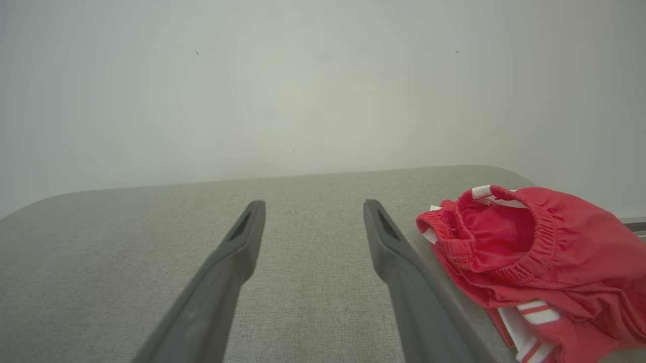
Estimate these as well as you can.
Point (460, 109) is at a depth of 56.5 cm.
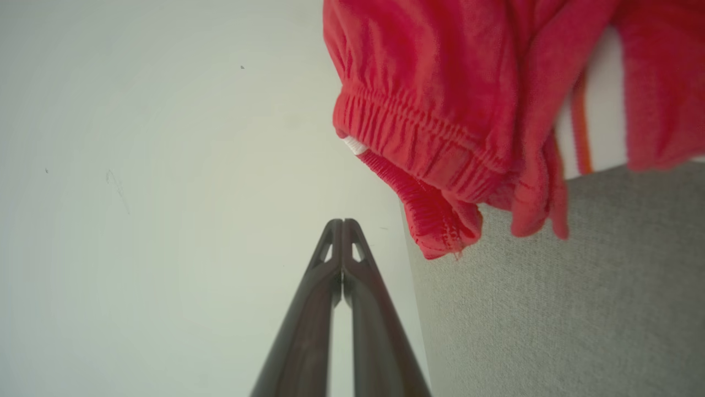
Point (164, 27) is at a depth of 42.2 cm.
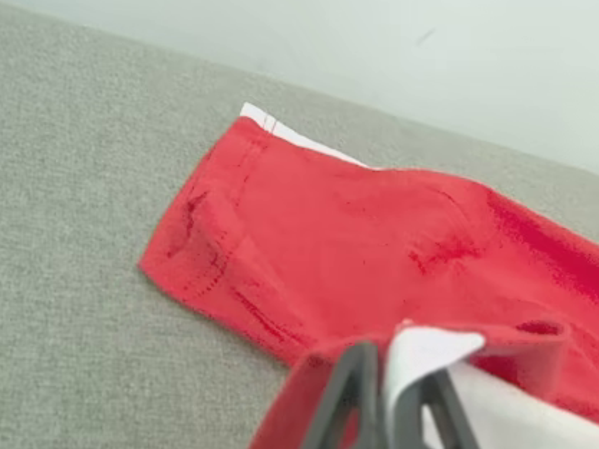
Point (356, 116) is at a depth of 42.4 cm.
